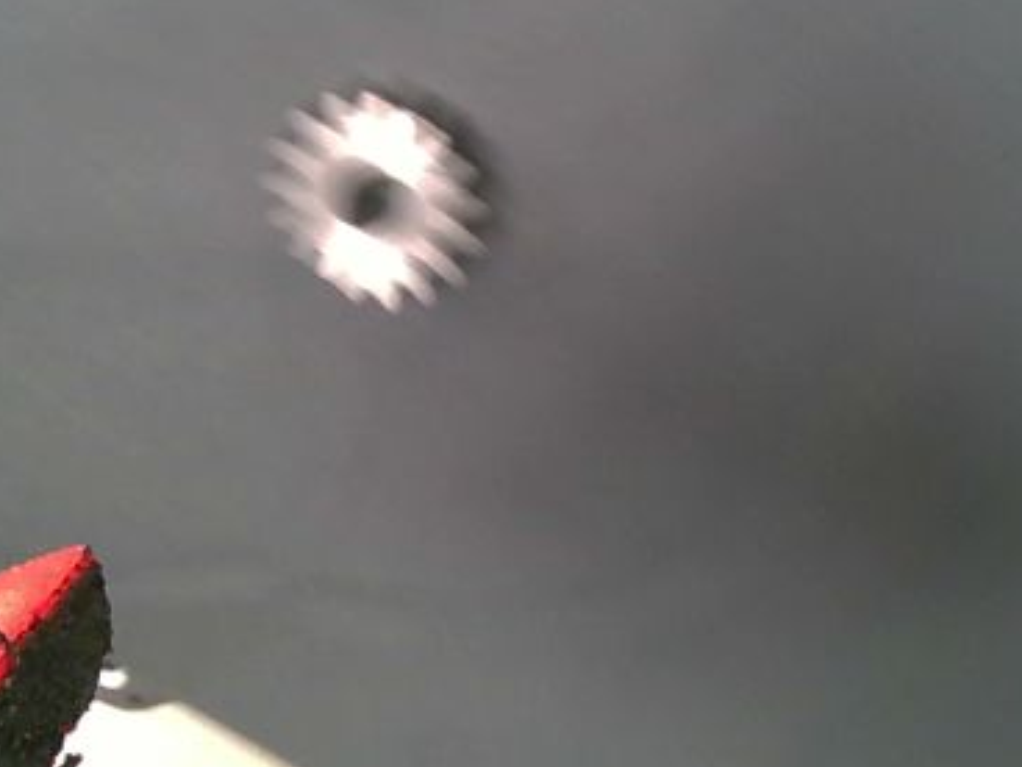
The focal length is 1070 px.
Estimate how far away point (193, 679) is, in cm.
30.0
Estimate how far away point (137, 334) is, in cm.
26.1
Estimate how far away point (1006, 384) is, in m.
0.23
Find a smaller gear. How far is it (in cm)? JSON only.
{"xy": [381, 209], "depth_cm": 22.2}
